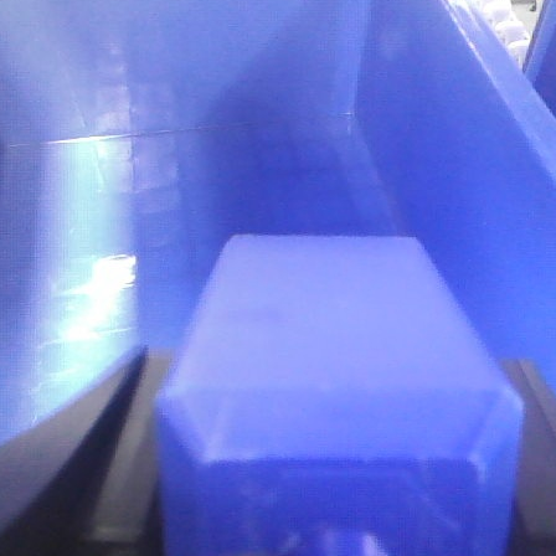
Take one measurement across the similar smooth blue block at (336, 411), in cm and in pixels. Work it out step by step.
True size ≈ 4.3 cm
Opposite edges: (158, 411), (523, 411)
Size in the image = 523 - 158 = 365 px
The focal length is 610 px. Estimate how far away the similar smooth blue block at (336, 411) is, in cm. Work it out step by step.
Distance from the camera = focal length * true size / size in the image = 610 * 4.3 / 365 = 7.2 cm
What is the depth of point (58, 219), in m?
0.442
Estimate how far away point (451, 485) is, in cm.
6.9
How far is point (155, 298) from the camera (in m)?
0.403
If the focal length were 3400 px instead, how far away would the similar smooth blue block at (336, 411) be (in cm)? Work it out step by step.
Distance from the camera = focal length * true size / size in the image = 3400 * 4.3 / 365 = 40.1 cm
